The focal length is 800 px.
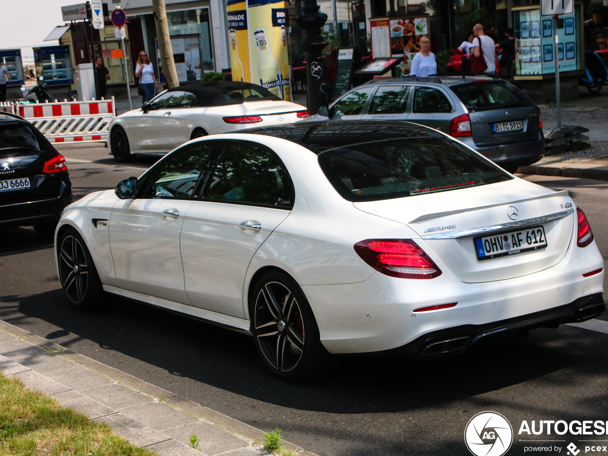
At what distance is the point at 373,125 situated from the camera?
561 cm

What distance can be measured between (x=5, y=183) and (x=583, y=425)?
7.24 m

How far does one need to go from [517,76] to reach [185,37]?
20.3m

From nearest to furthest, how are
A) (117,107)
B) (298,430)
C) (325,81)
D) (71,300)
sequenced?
1. (298,430)
2. (71,300)
3. (325,81)
4. (117,107)

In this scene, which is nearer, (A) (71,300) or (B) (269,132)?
(B) (269,132)

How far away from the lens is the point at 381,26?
958 inches

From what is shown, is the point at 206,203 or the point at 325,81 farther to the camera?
the point at 325,81

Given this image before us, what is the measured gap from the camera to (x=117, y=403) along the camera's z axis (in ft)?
14.5

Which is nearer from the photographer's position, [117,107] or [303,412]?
[303,412]

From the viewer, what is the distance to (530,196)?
4702 millimetres

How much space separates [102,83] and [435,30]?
39.4 ft

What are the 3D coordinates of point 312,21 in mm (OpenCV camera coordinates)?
(152, -3828, 14866)

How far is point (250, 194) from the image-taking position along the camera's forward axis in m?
5.20

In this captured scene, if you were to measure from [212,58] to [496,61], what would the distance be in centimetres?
1838

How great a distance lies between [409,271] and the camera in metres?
4.22

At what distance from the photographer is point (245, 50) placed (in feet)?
69.0

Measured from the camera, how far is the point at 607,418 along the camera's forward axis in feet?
13.5

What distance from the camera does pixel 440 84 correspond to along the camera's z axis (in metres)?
11.6

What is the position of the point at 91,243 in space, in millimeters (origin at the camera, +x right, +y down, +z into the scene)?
(-1736, 128, 6549)

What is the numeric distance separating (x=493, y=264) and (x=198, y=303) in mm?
2085

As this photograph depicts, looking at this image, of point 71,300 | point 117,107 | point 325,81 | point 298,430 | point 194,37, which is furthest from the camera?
point 194,37

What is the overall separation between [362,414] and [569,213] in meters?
1.69

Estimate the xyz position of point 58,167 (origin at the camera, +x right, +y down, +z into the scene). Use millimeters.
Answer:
(-2978, -731, 9698)
